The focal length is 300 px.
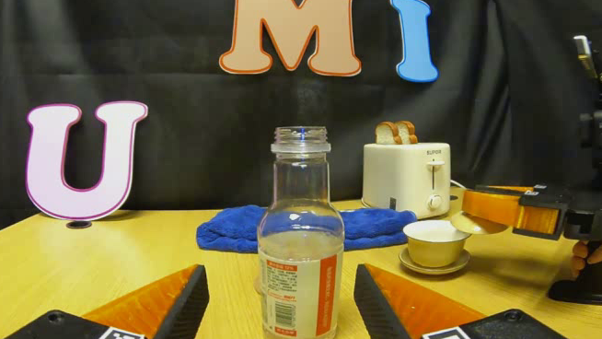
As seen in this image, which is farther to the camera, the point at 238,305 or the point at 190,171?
the point at 190,171

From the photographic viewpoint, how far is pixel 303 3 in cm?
62.7

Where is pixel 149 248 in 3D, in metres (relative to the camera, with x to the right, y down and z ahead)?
(-0.227, 0.142, 0.395)

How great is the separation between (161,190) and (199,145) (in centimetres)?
14.7

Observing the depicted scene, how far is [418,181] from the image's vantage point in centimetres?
50.8

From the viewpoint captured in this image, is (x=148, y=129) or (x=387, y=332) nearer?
(x=387, y=332)

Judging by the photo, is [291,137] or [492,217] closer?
[291,137]

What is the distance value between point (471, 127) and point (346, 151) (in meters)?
0.437

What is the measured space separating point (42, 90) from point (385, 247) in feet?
2.671

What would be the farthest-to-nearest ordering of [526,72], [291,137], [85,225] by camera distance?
1. [526,72]
2. [85,225]
3. [291,137]

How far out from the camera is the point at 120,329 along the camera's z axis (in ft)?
0.255

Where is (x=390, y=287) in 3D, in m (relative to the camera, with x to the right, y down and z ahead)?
(0.042, 0.063, 0.124)

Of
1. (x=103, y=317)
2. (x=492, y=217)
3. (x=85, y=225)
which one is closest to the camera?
(x=103, y=317)

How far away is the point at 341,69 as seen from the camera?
673mm

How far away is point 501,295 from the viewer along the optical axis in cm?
23.1

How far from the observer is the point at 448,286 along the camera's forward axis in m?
0.274

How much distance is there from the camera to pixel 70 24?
0.473 meters

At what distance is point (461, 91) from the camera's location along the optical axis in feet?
2.550

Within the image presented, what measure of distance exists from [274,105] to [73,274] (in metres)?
0.543

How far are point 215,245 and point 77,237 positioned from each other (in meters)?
0.257

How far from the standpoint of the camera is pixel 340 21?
657mm

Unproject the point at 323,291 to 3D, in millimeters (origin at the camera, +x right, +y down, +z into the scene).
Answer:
(16, 91, 179)

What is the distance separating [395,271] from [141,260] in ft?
1.090
